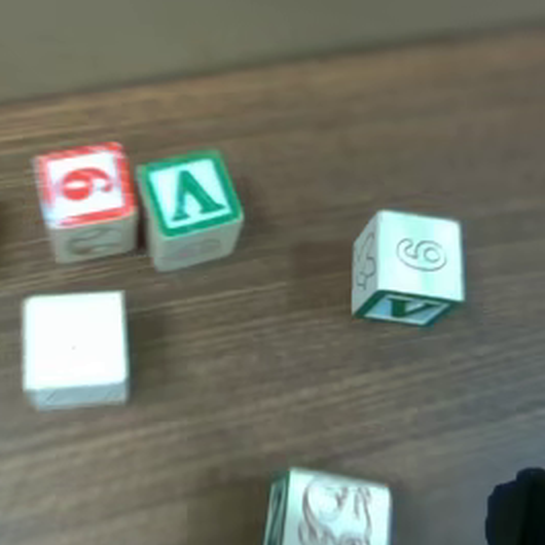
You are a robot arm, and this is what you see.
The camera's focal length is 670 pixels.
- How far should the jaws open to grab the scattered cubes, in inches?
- 1.3 inches
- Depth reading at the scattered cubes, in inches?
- 8.3 inches
